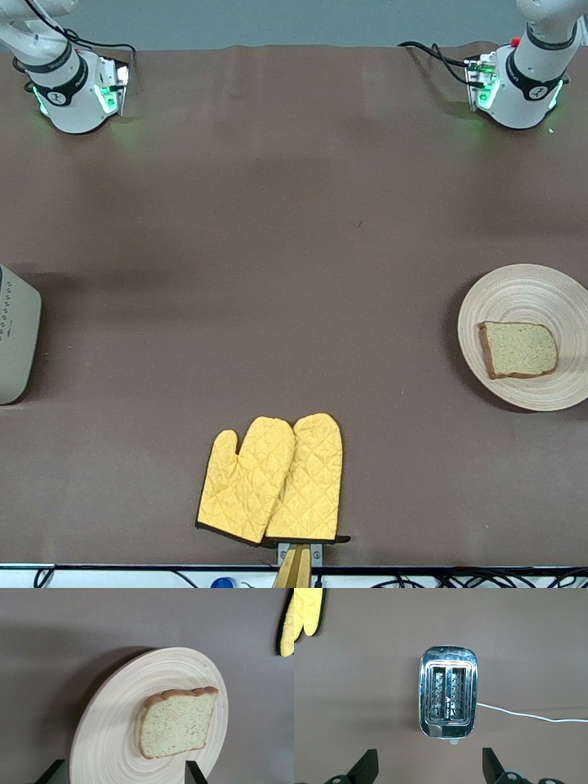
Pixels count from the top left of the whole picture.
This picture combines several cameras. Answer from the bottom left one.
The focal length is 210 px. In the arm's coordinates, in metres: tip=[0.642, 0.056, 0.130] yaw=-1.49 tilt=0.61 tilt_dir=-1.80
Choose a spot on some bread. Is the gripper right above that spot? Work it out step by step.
Bread: at (175, 723)
Going straight down, the gripper lands at: (83, 730)
Offset right in the picture ≈ 0.154 m
Offset up in the picture ≈ -0.031 m (as if seen from straight overhead; perspective puts the point's pixel above the landing spot)
Picture right, in the arm's axes = (cos(yaw), sin(yaw)) = (cos(-1.49), sin(-1.49)) = (0.081, -0.997)
Picture up, in the arm's axes = (-sin(yaw), cos(yaw)) = (0.997, 0.081)
Move = offset right × picture right + offset up × picture up = 0.154 × (0.081, -0.997) + (-0.031) × (0.997, 0.081) = (-0.018, -0.156) m
Target = tip + move = (0.642, 0.056) + (-0.018, -0.156) = (0.624, -0.100) m
Distance to move = √((-0.018)² + (-0.156)²) = 0.157 m
Lined up (within 0.02 m)? 0.157 ≥ 0.02, so no
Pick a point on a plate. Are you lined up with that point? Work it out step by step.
Plate: at (106, 767)
Going straight down, the gripper lands at: (83, 730)
Offset right in the picture ≈ 0.033 m
Offset up in the picture ≈ -0.075 m
Picture right, in the arm's axes = (cos(yaw), sin(yaw)) = (cos(-1.49), sin(-1.49)) = (0.081, -0.997)
Picture up, in the arm's axes = (-sin(yaw), cos(yaw)) = (0.997, 0.081)
Move = offset right × picture right + offset up × picture up = 0.033 × (0.081, -0.997) + (-0.075) × (0.997, 0.081) = (-0.072, -0.039) m
Target = tip + move = (0.642, 0.056) + (-0.072, -0.039) = (0.570, 0.017) m
Distance to move = √((-0.072)² + (-0.039)²) = 0.082 m
Lined up (within 0.02 m)? 0.082 ≥ 0.02, so no
